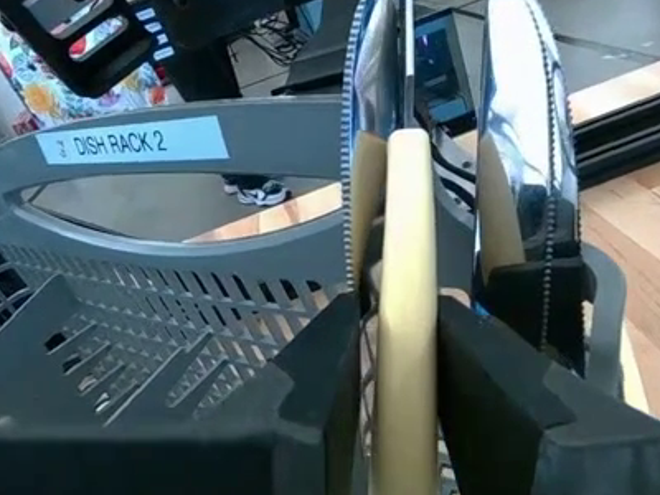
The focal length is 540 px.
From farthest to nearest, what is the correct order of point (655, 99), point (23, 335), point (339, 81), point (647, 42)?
1. point (647, 42)
2. point (655, 99)
3. point (339, 81)
4. point (23, 335)

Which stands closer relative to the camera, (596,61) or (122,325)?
(122,325)

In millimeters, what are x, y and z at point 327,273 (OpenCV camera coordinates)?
(-1, 8, 173)

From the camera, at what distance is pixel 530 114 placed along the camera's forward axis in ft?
0.34

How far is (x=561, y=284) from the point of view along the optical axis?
0.10 metres

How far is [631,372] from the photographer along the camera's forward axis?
0.26 meters

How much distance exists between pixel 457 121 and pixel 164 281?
2194mm

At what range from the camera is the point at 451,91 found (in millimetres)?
2316

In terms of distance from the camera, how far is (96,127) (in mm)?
177

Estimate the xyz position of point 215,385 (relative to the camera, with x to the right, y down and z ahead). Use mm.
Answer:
(-46, 56, 222)

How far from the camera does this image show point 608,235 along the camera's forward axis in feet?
1.17

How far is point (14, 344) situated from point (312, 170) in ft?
0.63

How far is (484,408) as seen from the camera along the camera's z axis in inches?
2.97

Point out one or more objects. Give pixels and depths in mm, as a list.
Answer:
- cream handle (398, 320): 85 mm

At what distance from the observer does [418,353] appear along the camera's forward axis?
8.4 cm

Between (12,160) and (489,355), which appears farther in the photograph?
(12,160)

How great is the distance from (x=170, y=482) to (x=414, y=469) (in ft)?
0.18

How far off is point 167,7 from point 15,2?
0.125 feet
